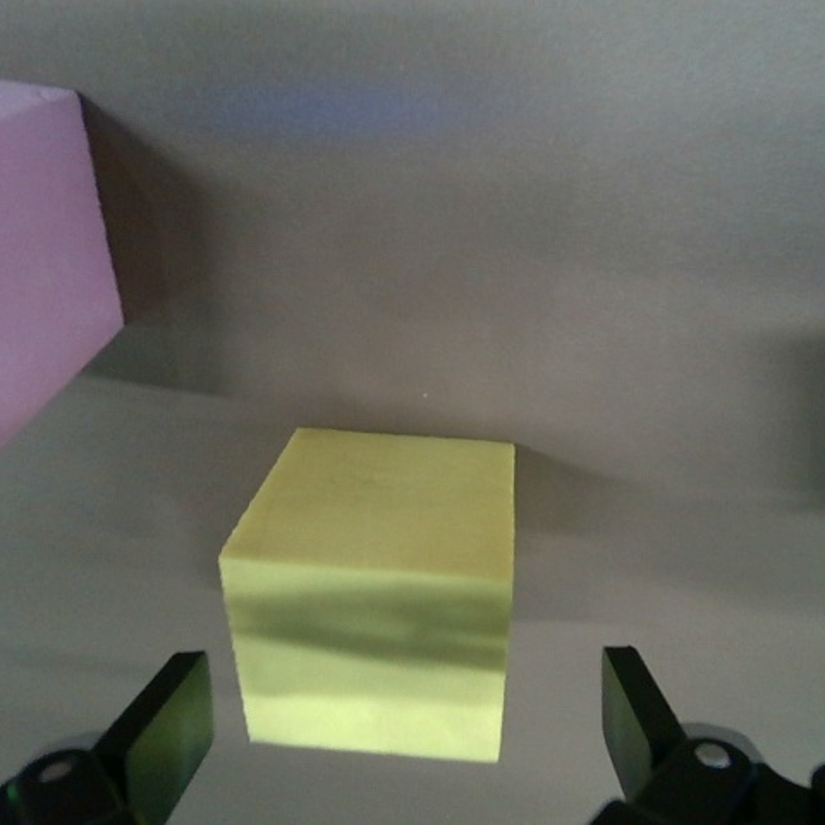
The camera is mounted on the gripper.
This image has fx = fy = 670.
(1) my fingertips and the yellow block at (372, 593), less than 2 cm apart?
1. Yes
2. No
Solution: 2
